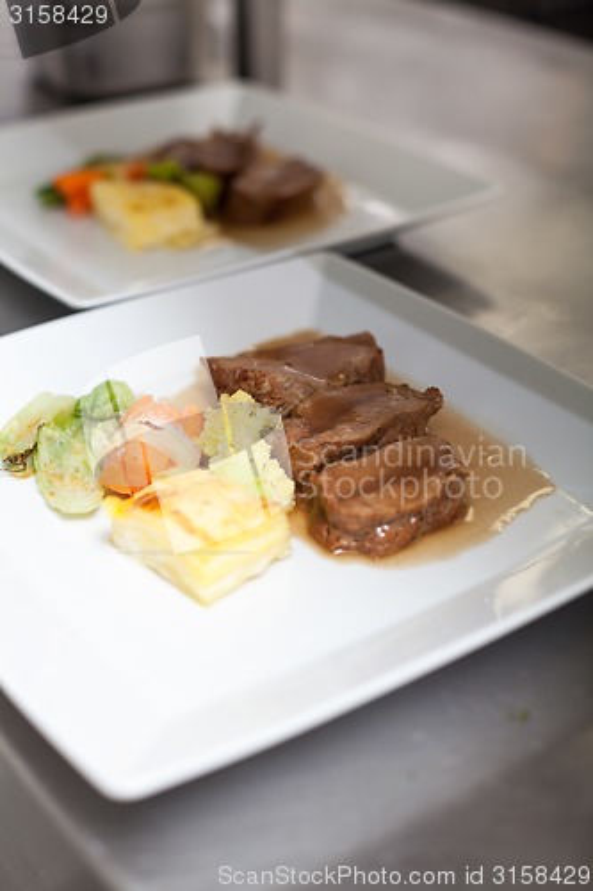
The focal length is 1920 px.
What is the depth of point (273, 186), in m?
1.03
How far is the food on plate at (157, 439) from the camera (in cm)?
77.5
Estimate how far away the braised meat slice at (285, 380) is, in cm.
81.8
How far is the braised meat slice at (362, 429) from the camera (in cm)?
78.4
